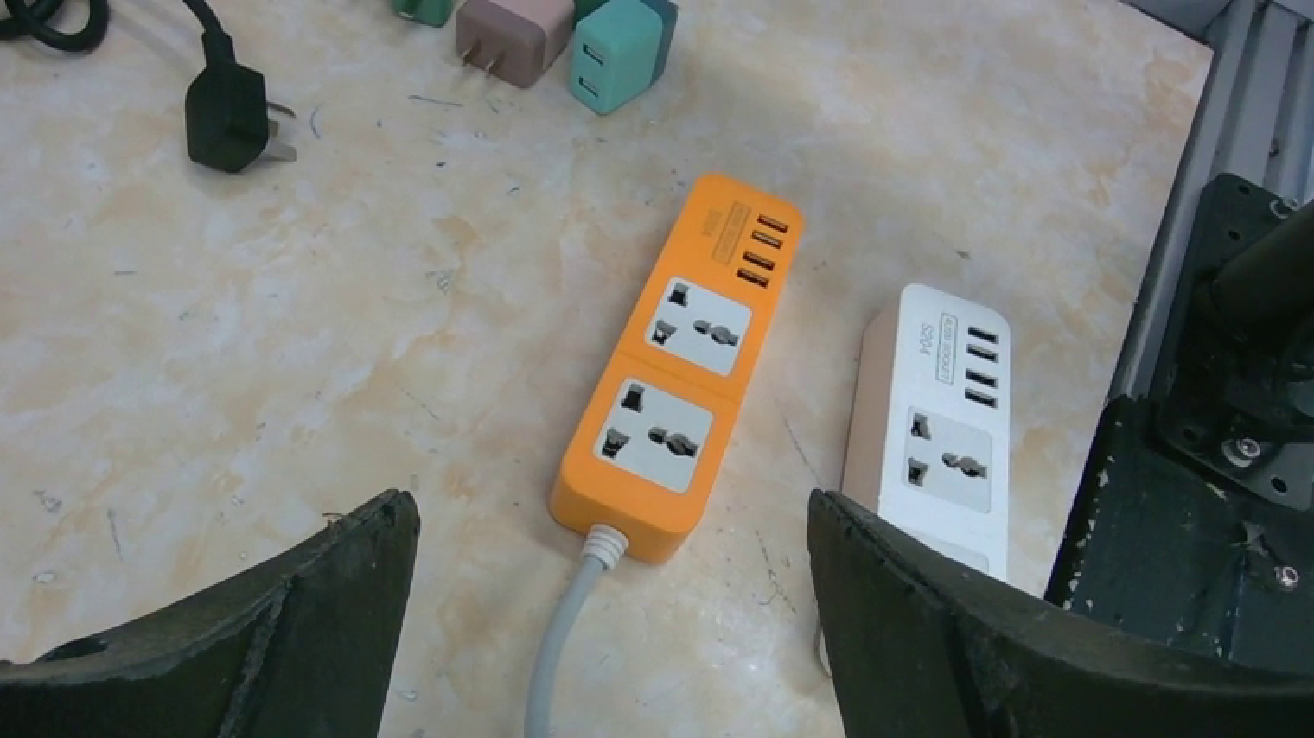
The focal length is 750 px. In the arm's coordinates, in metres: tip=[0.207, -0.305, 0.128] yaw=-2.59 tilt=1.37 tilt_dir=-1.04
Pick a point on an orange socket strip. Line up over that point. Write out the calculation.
Orange socket strip: at (642, 460)
Spot straight below the gripper: (566, 629)
Error right in the image ~ 0.021 m
Error up in the image ~ 0.050 m
Image right, in the arm's axes = (cos(yaw), sin(yaw)) = (cos(-2.59), sin(-2.59)) = (-0.852, -0.524)
Image up, in the arm's axes = (-sin(yaw), cos(yaw)) = (0.524, -0.852)
Move = error right * image right + error up * image up = 0.021 * (-0.852, -0.524) + 0.050 * (0.524, -0.852) = (0.008, -0.054) m
Goal = tip + move = (0.207, -0.305) + (0.008, -0.054) = (0.215, -0.359) m
Length of the move = sqrt(0.008**2 + (-0.054)**2) = 0.055 m
Lined up before moving (within 0.02 m)? 0.055 >= 0.02, so no
